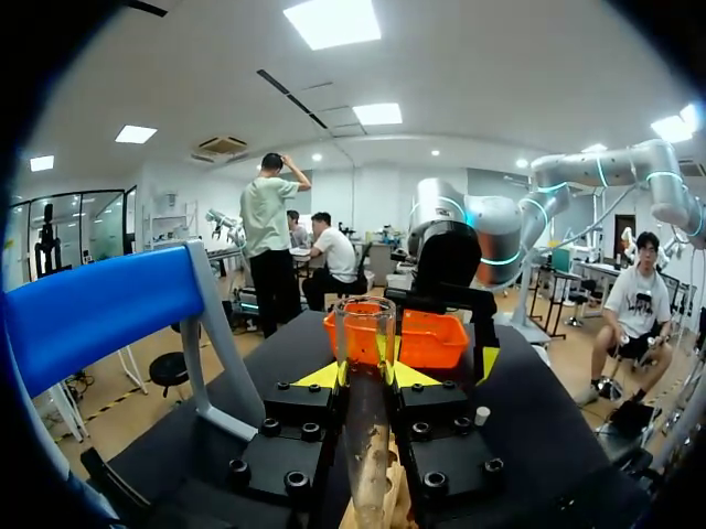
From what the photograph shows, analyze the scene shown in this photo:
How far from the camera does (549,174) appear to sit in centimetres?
43.8

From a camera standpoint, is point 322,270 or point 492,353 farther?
point 322,270

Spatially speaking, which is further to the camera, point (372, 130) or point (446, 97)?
point (372, 130)

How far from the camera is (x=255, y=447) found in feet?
0.177

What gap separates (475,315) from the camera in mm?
245

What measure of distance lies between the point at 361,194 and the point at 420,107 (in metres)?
2.914

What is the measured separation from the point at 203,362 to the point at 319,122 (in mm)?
3335

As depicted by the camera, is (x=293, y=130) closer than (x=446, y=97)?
No

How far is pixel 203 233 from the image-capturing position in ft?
13.390

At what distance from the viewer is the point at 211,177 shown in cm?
405.9

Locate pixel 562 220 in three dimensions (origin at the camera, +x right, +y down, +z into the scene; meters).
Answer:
(4.805, -1.343, 4.074)

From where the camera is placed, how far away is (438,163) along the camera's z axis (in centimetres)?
460.8

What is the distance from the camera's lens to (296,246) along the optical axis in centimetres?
277.5

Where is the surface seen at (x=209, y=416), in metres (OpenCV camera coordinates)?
(-0.238, 0.215, 0.251)

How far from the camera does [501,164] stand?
3981 millimetres

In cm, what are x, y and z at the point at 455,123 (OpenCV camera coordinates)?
(134.1, -225.7, 274.9)

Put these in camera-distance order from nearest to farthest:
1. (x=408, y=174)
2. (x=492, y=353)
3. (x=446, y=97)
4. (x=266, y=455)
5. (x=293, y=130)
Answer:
(x=266, y=455) < (x=492, y=353) < (x=446, y=97) < (x=293, y=130) < (x=408, y=174)

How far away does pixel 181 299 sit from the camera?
16.6 cm

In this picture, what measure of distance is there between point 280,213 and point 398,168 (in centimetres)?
401.2

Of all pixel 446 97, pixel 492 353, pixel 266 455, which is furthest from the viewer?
pixel 446 97

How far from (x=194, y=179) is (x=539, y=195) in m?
5.422

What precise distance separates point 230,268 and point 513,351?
222.53 inches

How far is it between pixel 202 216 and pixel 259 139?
6.993ft
